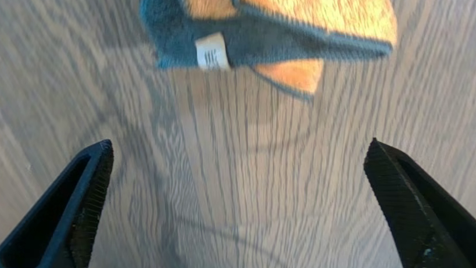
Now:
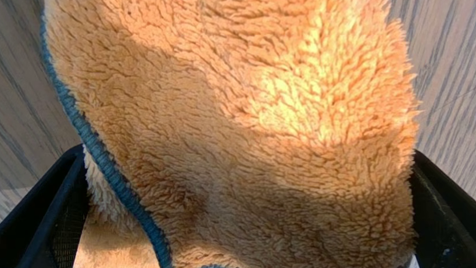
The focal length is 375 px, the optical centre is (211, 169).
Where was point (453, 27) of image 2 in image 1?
out of view
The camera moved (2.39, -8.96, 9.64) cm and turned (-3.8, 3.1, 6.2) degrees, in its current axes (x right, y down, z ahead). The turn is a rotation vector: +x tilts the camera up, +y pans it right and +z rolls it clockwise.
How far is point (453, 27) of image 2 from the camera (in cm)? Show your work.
In image 1: out of view, so can't triangulate
Depth by eye ≈ 12.7 cm
